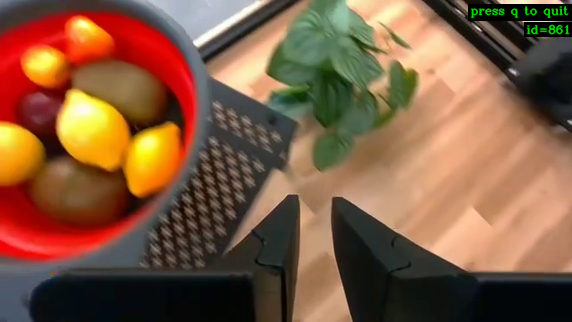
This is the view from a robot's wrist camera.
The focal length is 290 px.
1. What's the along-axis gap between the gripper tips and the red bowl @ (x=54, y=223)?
84 mm.
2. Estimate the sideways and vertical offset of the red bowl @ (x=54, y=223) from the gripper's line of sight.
Left 181 mm, down 57 mm.
